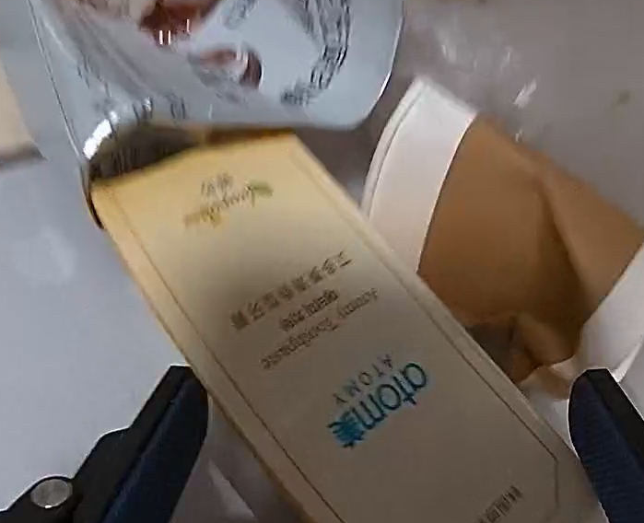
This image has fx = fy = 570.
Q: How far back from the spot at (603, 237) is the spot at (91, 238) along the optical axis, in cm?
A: Close to 3.8 centimetres.
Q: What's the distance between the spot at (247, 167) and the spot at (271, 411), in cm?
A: I get 5.7 centimetres.
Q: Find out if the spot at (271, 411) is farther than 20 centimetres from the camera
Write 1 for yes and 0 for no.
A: 0
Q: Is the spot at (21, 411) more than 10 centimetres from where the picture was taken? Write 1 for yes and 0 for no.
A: 1
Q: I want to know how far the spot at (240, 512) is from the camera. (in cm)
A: The depth is 13.7 centimetres.
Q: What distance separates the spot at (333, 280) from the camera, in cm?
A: Approximately 12.1 centimetres.
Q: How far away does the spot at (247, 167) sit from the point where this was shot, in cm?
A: Close to 13.1 centimetres.
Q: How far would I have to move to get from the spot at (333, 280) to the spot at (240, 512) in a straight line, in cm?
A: ~6.8 centimetres
